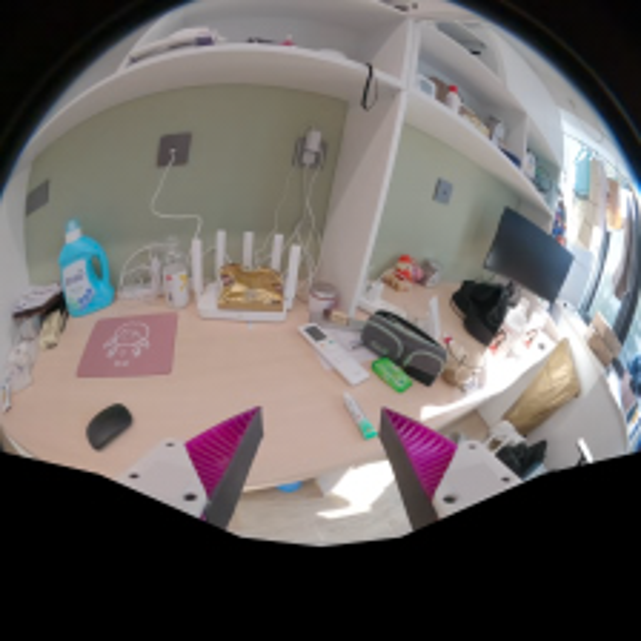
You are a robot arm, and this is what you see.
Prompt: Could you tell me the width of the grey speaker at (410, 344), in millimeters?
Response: It measures about 86 millimeters.

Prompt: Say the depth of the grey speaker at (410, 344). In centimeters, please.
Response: 49.3 centimeters, roughly.

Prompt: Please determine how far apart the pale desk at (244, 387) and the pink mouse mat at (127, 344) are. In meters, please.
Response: About 0.304 meters, straight-line.

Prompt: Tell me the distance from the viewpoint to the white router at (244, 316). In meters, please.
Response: Its depth is about 0.575 meters.

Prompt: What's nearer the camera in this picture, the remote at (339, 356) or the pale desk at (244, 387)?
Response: The pale desk is nearer.

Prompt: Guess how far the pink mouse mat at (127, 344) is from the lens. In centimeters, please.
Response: Roughly 43.5 centimeters.

